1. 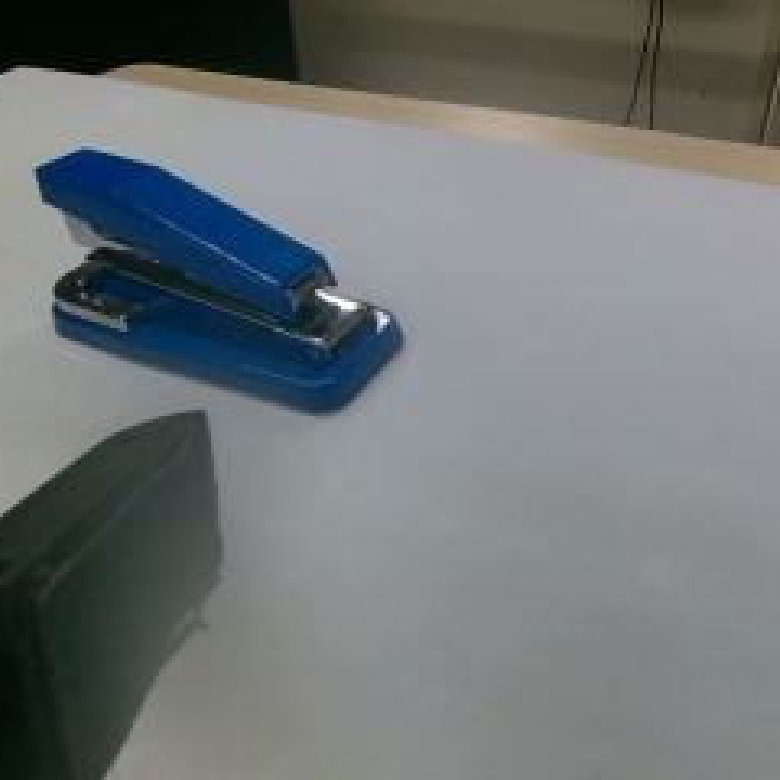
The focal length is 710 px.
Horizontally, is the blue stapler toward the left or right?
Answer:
Left.
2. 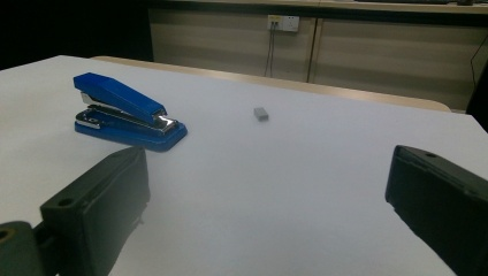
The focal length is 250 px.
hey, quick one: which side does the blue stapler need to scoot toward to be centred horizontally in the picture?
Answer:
Right.
